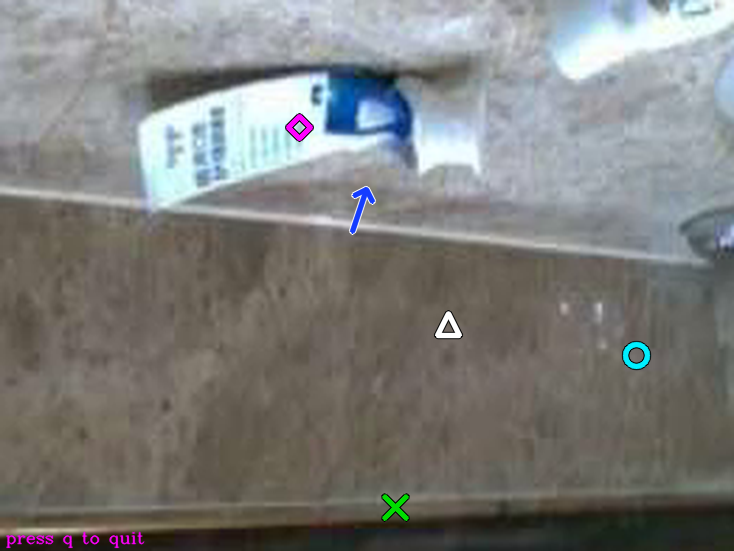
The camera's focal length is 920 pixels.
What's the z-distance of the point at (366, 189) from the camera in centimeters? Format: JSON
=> {"value_cm": 52.9}
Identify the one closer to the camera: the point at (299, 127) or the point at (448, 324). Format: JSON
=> {"value": "point at (299, 127)"}
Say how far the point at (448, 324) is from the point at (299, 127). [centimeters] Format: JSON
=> {"value_cm": 21.5}
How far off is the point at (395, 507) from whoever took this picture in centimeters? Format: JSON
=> {"value_cm": 55.6}
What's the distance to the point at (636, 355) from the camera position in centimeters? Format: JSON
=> {"value_cm": 67.8}
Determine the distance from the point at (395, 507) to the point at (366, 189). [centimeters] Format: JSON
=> {"value_cm": 14.0}
